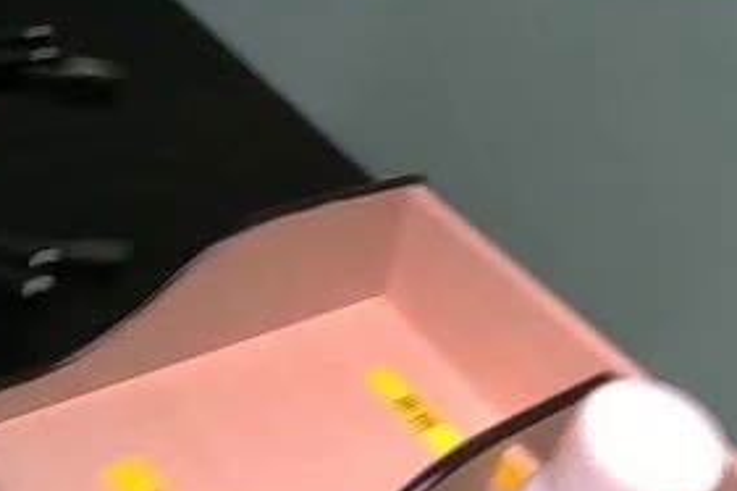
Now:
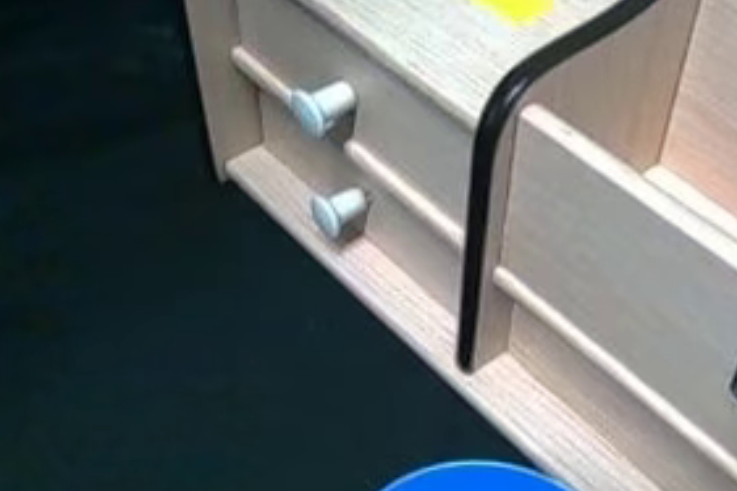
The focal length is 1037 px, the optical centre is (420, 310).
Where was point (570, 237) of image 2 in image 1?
out of view
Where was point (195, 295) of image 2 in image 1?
out of view
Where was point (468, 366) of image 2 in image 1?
out of view
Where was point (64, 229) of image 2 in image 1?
out of view
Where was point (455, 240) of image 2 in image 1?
out of view
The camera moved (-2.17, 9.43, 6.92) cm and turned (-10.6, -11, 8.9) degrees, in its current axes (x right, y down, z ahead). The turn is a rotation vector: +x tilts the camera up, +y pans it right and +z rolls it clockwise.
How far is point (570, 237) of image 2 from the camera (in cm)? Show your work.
Same point in image 1: out of view, so can't triangulate
Estimated depth ~ 21.4 cm
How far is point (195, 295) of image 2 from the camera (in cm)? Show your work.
Same point in image 1: out of view, so can't triangulate
Estimated depth ~ 29.3 cm
